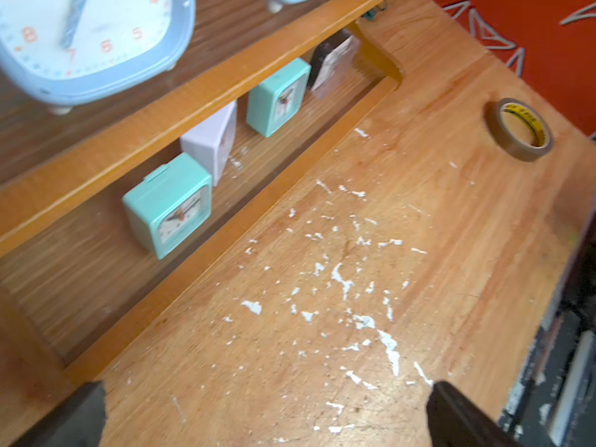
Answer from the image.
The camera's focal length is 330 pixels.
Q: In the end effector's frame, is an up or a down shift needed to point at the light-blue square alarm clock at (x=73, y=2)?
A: up
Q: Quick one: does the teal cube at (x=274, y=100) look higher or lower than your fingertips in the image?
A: Higher.
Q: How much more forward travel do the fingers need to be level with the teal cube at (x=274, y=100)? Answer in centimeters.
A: 25.9
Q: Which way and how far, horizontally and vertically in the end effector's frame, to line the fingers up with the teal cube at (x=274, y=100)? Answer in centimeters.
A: 1.2 right / 3.6 up
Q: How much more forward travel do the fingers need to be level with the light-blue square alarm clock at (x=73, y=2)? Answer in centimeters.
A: 9.2
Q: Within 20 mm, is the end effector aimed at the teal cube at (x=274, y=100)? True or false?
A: False.
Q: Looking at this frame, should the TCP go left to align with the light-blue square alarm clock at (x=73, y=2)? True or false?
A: True.
